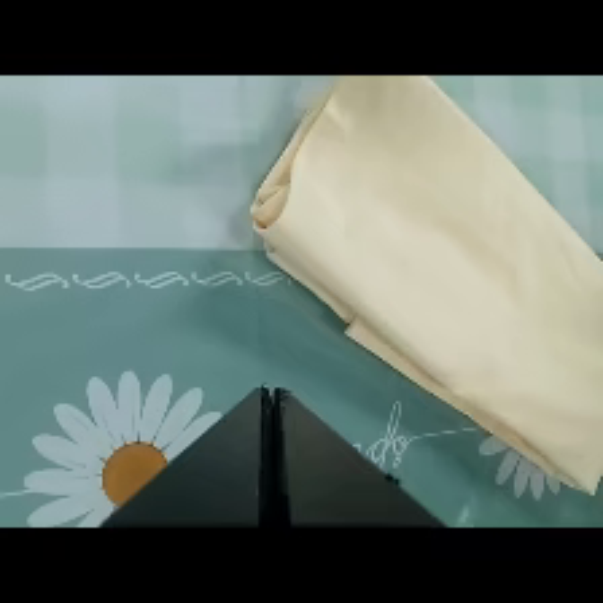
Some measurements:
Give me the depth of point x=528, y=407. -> 434 mm
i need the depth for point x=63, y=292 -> 354 mm
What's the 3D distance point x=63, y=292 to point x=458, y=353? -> 242 mm
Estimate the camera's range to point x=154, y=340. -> 374 mm
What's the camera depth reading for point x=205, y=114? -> 397 mm
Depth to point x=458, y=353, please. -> 411 mm
